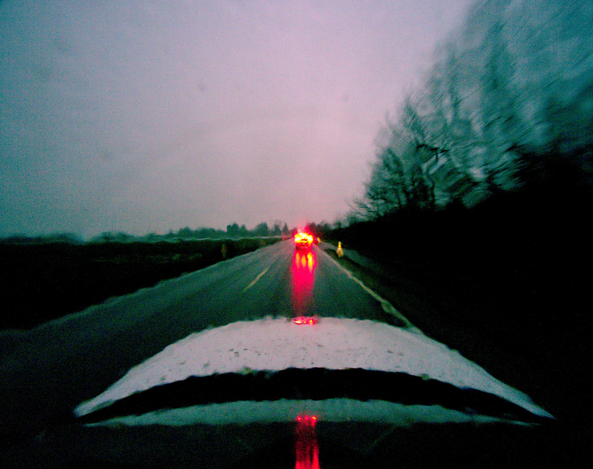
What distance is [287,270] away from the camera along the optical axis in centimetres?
946

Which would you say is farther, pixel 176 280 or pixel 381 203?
pixel 381 203

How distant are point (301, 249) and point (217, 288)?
16.3 metres

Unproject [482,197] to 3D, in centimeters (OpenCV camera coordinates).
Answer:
(771, -151, 942)

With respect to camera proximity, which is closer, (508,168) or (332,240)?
(508,168)

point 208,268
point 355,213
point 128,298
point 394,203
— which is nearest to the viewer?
point 128,298

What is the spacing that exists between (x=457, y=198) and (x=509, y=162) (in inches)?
135

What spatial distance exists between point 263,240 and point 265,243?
0.63 metres

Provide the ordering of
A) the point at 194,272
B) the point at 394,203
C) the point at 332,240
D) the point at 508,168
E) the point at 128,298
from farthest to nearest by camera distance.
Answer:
1. the point at 394,203
2. the point at 332,240
3. the point at 194,272
4. the point at 508,168
5. the point at 128,298

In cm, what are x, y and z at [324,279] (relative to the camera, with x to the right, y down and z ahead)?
(80, 154, 742)

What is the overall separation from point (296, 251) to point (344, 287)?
1639 centimetres

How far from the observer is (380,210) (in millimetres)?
19897

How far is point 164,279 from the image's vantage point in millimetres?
9354

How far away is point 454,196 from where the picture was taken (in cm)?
1255

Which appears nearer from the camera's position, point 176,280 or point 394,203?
point 176,280

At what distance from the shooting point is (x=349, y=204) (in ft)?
103

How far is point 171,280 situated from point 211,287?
302cm

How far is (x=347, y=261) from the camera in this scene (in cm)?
1342

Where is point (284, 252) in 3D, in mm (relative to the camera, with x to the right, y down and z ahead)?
(-1447, 1657, 19568)

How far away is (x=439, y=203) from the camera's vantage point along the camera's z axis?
1348cm

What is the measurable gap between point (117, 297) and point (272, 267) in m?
5.57

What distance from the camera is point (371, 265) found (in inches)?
483

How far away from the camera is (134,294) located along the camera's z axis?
6.59 meters
